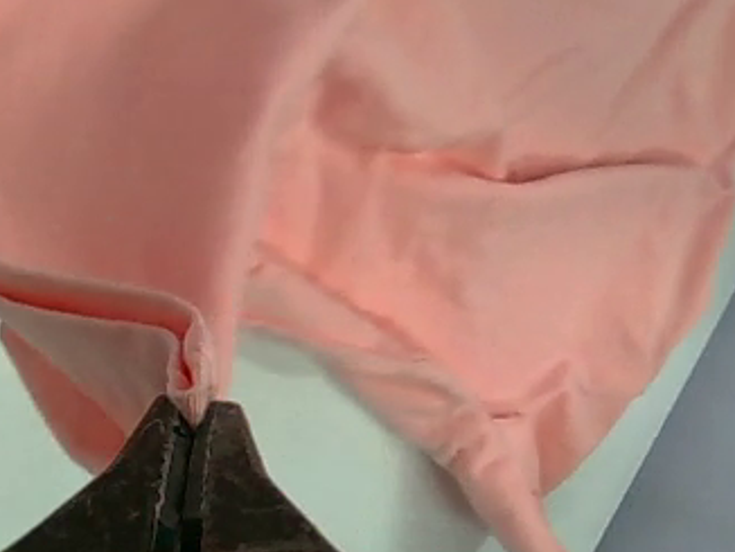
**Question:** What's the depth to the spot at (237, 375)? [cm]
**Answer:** Roughly 31.9cm.

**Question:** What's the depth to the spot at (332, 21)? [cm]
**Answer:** Roughly 26.2cm.

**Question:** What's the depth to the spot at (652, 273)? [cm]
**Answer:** Roughly 60.5cm.

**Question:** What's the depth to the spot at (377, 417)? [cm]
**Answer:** Roughly 41.4cm.

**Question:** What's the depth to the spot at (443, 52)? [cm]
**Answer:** Roughly 33.7cm.

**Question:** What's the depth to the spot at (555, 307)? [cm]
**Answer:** Roughly 51.9cm.

